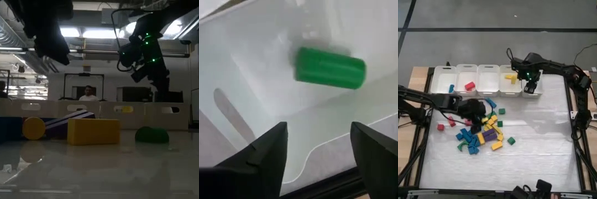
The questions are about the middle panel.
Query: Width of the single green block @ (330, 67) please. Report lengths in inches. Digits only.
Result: 1.2
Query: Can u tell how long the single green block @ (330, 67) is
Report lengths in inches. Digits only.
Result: 2.8
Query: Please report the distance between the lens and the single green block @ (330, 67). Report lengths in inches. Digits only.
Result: 6.5
